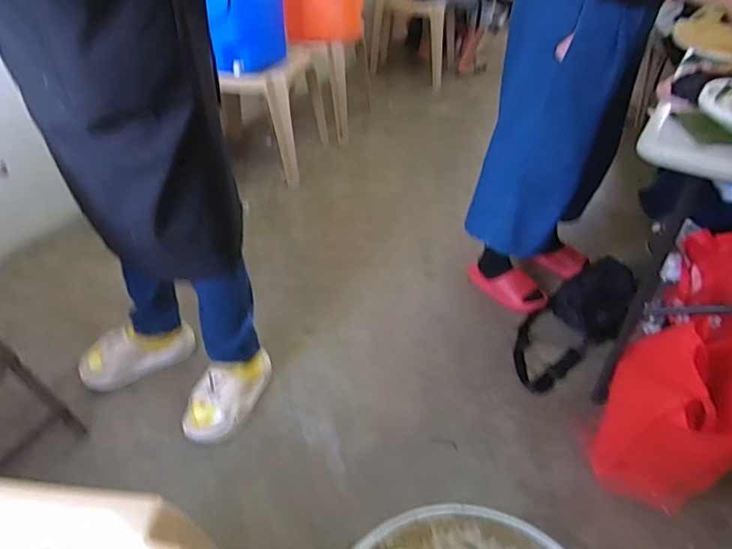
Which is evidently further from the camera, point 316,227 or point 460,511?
point 316,227

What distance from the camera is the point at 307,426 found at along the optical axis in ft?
4.131

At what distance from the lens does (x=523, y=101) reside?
4.034ft

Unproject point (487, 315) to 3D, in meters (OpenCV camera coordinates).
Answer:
(0.364, 0.123, 1.517)

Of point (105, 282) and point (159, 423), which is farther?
point (105, 282)

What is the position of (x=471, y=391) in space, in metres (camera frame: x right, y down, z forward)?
(0.275, 0.304, 1.317)

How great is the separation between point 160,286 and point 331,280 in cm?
58.3

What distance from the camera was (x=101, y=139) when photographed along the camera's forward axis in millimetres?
825

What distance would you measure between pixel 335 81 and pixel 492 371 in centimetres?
167.4

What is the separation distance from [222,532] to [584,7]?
1.374 meters

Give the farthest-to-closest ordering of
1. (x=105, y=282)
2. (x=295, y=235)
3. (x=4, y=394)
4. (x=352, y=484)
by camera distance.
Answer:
(x=295, y=235), (x=105, y=282), (x=4, y=394), (x=352, y=484)

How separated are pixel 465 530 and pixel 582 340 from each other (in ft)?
3.505

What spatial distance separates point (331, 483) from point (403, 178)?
4.735ft

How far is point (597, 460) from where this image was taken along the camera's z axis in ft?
3.760

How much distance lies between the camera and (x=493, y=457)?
118.5 cm

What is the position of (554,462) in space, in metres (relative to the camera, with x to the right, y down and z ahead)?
(0.436, 0.434, 1.164)

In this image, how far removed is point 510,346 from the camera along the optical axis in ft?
4.661

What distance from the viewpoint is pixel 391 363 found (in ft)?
4.500

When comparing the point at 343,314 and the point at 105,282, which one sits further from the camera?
the point at 105,282

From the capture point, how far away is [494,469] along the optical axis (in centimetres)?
116.5

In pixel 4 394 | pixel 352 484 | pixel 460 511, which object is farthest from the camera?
pixel 4 394

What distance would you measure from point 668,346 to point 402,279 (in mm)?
871

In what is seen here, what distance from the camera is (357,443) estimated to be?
1228 millimetres
